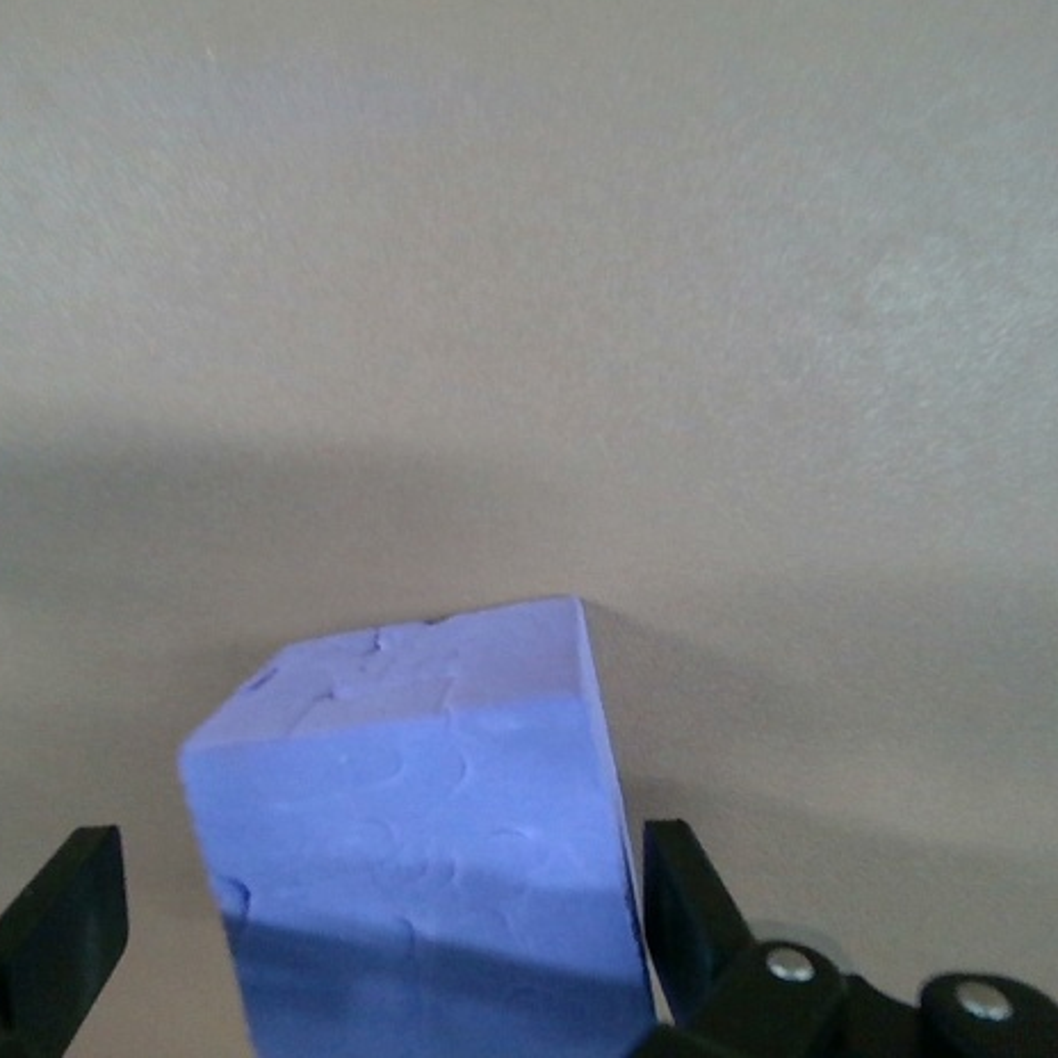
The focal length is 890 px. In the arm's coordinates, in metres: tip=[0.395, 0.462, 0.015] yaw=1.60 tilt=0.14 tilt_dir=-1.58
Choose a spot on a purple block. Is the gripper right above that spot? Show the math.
Purple block: pixel (407, 801)
Spot straight below the gripper: (387, 835)
Error right in the picture ≈ 0.012 m
Error up in the picture ≈ 0.026 m
Picture right, in the arm's axes = (cos(yaw), sin(yaw)) = (cos(1.60), sin(1.60)) = (-0.029, 1.000)
Picture up, in the arm's axes = (-sin(yaw), cos(yaw)) = (-1.000, -0.029)
Move = error right * picture right + error up * picture up = 0.012 * (-0.029, 1.000) + 0.026 * (-1.000, -0.029) = (-0.026, 0.011) m
Target = tip + move = (0.395, 0.462) + (-0.026, 0.011) = (0.369, 0.473) m
Distance to move = sqrt((-0.026)^2 + 0.011^2) = 0.028 m
Lined up (within 0.02 m)? 0.028 >= 0.02, so no
